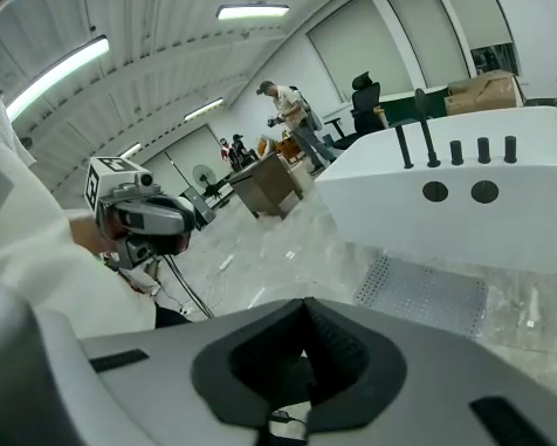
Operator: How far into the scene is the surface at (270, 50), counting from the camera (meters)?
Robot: 3.04 m
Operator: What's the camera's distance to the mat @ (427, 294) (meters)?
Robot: 0.67 m
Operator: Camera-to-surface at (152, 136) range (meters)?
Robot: 4.34 m
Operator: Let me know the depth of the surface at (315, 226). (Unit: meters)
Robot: 1.74 m
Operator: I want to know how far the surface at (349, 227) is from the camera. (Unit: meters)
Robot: 1.16 m
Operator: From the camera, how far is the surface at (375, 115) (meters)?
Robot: 1.51 m
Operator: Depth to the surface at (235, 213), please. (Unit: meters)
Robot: 3.79 m
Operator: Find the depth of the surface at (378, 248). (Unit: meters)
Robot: 1.08 m
